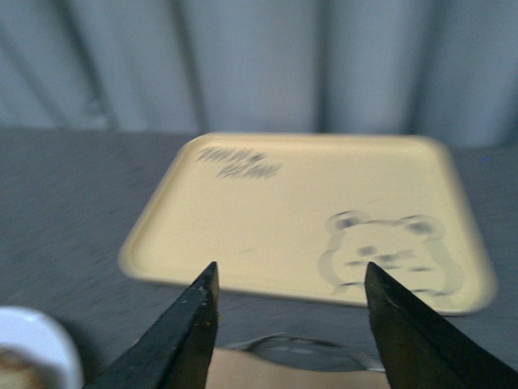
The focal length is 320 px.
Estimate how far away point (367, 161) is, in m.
0.378
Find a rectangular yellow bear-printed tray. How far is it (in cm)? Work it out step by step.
Pixel: (292, 212)
Opposite edges: (152, 198), (476, 229)
Size in pixels = √((476 − 152)² + (229 − 198)²) = 325 px
Real size ≈ 32.7 cm
Distance = focal length × real size ÷ size in pixels = 320 × 32.7 ÷ 325 = 32.2 cm
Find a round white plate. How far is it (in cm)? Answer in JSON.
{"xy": [29, 332], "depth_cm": 24.3}
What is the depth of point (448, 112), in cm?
39.3
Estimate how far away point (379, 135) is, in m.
0.409
